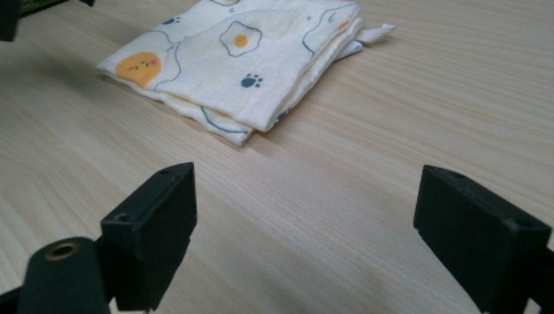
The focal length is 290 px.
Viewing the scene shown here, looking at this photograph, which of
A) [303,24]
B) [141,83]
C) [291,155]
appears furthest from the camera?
[303,24]

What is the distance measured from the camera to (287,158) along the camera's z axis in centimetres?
16.3

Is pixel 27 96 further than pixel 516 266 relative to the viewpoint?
Yes

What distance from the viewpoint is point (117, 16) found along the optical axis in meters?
0.278

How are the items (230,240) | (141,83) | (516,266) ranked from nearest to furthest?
(516,266) < (230,240) < (141,83)

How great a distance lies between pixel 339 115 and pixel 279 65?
51 mm

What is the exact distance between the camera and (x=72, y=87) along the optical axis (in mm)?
214

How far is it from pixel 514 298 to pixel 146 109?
0.202 meters

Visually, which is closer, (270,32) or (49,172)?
(49,172)

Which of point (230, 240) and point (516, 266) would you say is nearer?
point (516, 266)

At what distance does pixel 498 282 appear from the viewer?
6.6 centimetres

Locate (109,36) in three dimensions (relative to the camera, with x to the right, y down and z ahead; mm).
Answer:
(-149, -107, 256)

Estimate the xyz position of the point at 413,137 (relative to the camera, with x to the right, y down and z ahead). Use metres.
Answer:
(0.080, -0.011, 0.167)

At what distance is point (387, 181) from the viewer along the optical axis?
150mm

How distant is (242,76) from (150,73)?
0.067 meters

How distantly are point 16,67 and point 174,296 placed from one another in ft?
0.800

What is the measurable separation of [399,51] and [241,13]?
12.7cm

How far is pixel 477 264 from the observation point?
7.1 centimetres

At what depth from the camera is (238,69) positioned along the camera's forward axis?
0.641 feet

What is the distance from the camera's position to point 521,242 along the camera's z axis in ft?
0.203

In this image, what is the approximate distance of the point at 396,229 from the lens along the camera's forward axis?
0.134m

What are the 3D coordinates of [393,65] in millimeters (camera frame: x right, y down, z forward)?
(85, -67, 210)

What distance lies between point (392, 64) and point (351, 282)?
159mm
